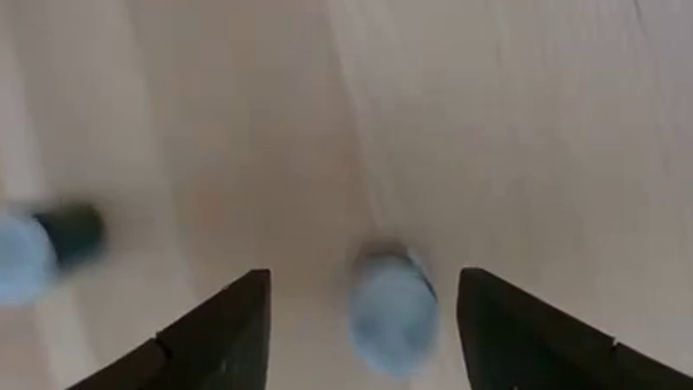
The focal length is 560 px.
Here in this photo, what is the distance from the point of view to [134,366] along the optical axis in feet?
0.209

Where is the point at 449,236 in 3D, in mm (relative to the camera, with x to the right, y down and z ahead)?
(25, 10, 139)

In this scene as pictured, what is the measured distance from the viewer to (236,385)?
74mm

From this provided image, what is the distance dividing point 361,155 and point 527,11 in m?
0.052

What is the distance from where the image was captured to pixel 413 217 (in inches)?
5.50

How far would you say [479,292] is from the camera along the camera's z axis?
0.093m

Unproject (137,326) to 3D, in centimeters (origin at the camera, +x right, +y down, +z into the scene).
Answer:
(-5.5, 3.5, 14.5)

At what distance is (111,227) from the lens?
14.4 centimetres

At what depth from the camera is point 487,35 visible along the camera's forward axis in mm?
137

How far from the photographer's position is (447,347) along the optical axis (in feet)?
0.462

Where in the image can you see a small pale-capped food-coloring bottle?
(392, 309)

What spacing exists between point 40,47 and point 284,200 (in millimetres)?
77

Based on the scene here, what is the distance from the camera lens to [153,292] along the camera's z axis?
0.145m
